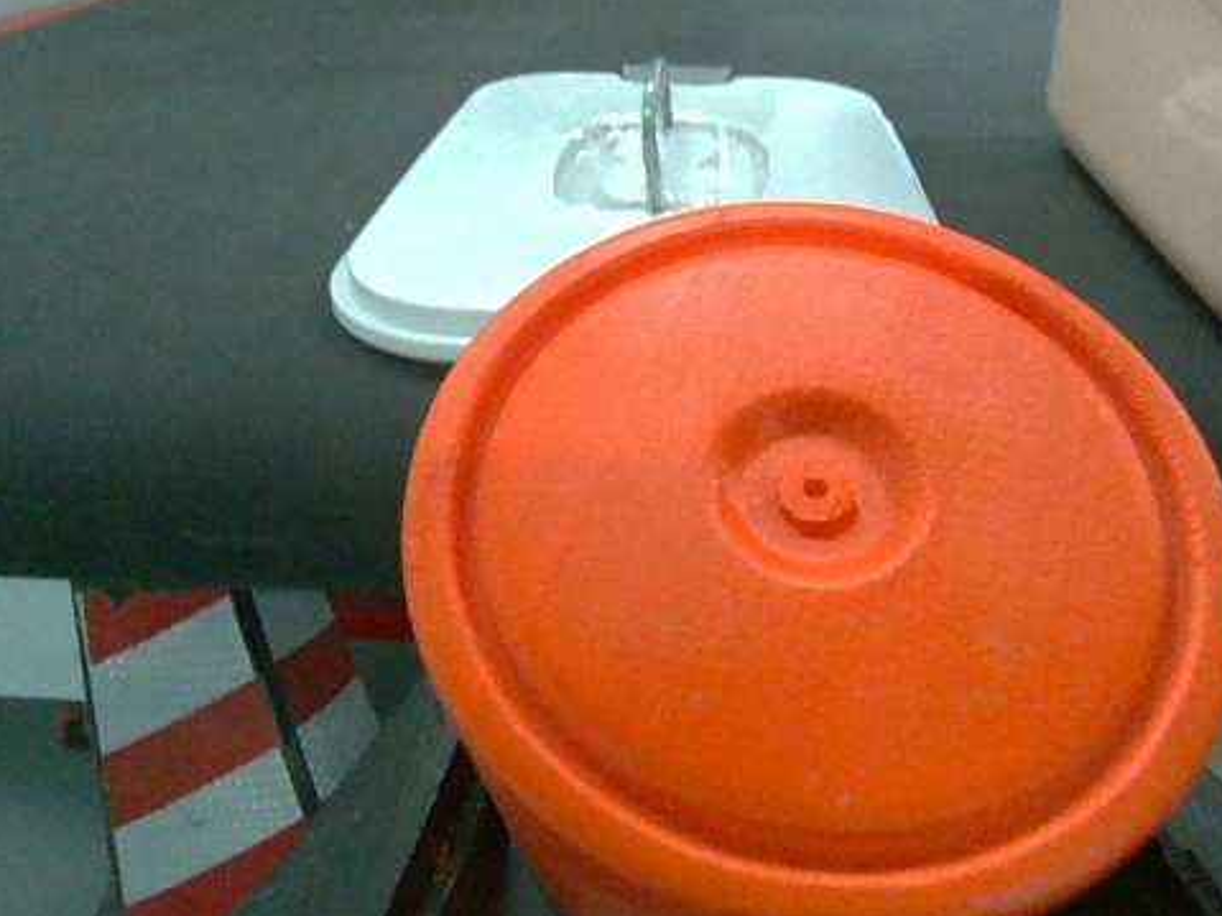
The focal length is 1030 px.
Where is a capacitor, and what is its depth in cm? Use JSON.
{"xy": [820, 603], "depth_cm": 6.0}
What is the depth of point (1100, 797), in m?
0.06
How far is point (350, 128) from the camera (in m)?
0.59
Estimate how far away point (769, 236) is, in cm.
6.8
